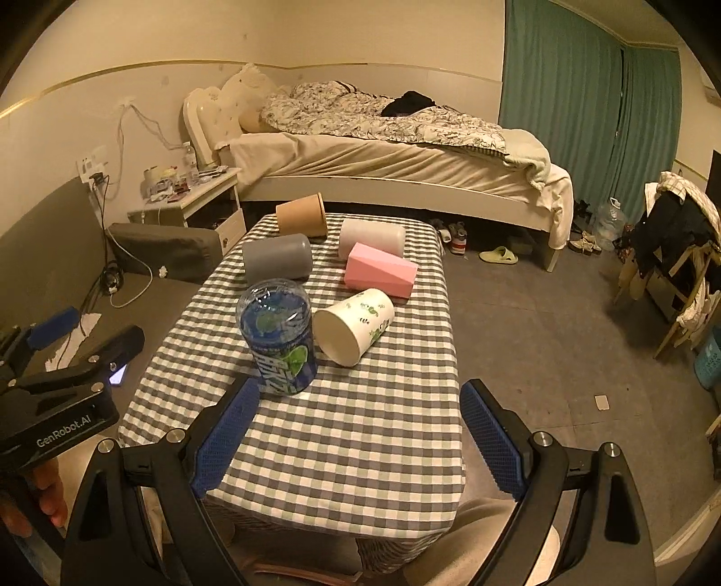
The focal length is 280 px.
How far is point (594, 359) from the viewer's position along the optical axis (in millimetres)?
912

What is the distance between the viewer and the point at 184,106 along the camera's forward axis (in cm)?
97.3

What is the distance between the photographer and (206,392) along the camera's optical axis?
0.278 m

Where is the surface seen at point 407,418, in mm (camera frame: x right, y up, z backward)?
(49, -120, -269)

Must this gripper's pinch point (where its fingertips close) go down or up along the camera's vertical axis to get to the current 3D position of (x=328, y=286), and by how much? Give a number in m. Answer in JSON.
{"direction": "up", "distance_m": 0.061}

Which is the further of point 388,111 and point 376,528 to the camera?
point 388,111

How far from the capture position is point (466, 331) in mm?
1054

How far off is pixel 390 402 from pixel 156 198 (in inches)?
48.50

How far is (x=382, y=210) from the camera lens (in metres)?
1.390

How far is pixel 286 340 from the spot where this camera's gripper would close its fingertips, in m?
0.125

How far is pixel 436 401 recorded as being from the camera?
283mm

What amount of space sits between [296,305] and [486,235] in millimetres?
1678

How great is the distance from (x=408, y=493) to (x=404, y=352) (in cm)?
17.0

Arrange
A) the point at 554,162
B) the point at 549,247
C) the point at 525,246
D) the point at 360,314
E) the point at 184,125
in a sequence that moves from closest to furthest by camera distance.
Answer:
the point at 360,314, the point at 184,125, the point at 549,247, the point at 525,246, the point at 554,162

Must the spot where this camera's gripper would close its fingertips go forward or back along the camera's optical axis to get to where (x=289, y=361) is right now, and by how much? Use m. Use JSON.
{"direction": "forward", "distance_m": 0.123}

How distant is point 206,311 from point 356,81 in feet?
8.900

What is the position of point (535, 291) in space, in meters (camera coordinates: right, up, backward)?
(0.923, 0.059, -1.258)

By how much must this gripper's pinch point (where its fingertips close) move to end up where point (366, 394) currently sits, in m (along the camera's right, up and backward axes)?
(0.006, -0.063, -0.161)

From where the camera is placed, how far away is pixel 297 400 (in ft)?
0.928

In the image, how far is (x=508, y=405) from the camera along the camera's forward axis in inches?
31.55

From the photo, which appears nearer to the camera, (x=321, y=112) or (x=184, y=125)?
(x=184, y=125)

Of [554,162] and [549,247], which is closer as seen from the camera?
[549,247]

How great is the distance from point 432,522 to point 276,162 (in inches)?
59.26

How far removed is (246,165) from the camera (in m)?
1.268

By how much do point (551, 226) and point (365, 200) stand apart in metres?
1.031

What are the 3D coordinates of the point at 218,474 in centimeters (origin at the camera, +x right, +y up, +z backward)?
(-4.5, -5.5, -6.8)

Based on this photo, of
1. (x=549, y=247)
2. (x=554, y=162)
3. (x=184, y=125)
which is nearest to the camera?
(x=184, y=125)
